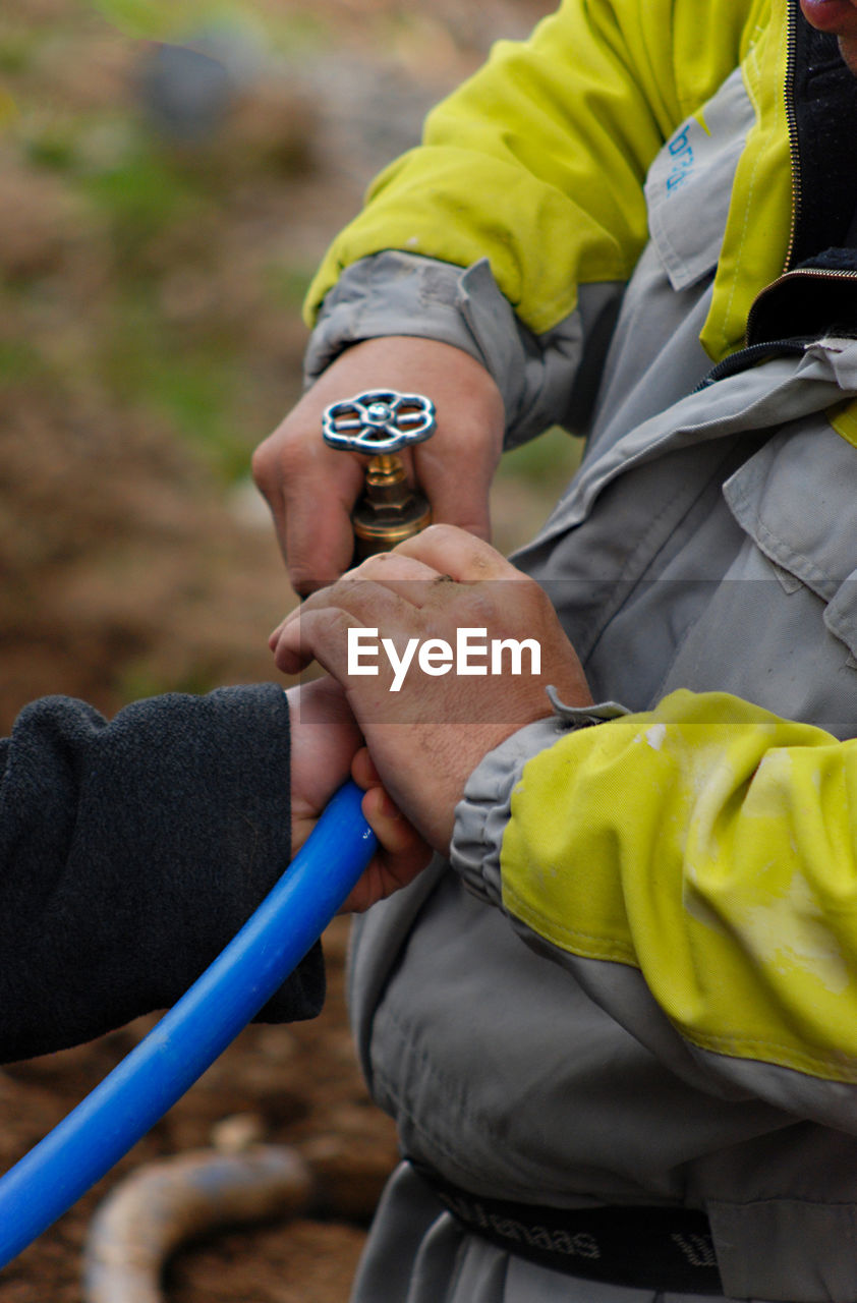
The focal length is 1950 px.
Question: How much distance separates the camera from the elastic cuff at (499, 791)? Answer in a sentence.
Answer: Its depth is about 804 mm.

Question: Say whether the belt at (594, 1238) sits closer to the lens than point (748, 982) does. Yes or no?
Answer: No

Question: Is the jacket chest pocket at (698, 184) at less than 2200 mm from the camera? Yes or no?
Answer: Yes

